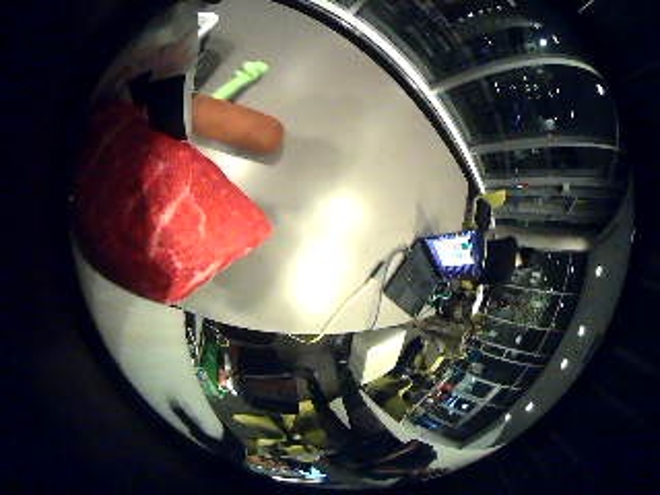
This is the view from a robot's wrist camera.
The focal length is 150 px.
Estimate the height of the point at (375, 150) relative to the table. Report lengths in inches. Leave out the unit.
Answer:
0.0
